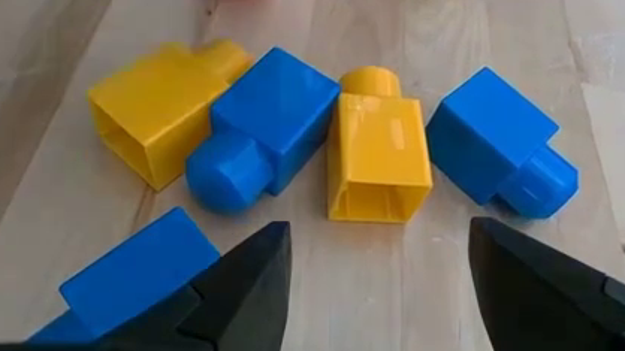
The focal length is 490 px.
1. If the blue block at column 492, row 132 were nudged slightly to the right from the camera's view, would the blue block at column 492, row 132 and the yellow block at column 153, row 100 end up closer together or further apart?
Further apart.
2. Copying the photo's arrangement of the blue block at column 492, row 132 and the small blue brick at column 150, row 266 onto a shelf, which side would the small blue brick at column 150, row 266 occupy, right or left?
Left.
